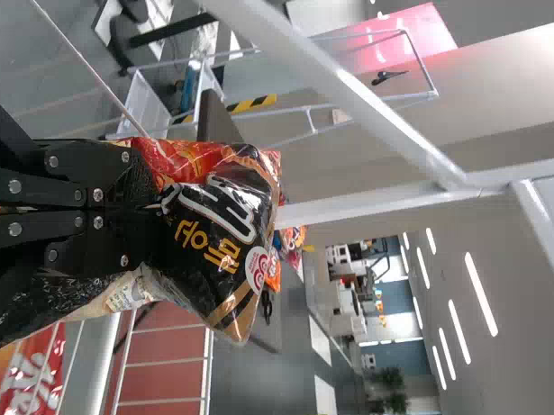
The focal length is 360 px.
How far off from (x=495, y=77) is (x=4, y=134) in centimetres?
205.1

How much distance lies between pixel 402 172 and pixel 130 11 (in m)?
1.812

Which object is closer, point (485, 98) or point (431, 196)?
point (431, 196)

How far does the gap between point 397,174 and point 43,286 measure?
1735mm

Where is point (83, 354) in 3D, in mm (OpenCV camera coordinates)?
(-153, 117, 279)

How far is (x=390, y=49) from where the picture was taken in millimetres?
1885

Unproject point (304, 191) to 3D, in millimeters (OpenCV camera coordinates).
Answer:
(142, -83, 1813)

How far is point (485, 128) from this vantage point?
157.0 centimetres

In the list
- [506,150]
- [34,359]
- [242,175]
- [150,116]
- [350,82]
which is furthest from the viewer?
[150,116]

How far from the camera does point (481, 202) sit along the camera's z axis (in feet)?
6.242

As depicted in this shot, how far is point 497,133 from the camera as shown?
153.6cm

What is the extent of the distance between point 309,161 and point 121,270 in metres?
1.634

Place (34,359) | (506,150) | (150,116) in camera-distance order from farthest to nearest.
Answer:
(150,116)
(506,150)
(34,359)

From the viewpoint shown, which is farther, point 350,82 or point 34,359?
point 34,359

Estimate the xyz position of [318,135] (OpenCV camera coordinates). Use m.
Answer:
(0.202, -0.353, 1.738)

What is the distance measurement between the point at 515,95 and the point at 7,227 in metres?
1.992

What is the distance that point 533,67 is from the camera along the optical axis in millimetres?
1675

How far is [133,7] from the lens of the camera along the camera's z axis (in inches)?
83.06

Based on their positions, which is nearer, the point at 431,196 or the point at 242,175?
the point at 242,175

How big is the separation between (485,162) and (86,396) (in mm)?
1840

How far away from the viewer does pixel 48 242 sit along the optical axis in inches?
4.17

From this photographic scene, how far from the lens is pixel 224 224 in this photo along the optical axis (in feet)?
0.451

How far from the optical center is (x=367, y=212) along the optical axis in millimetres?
294
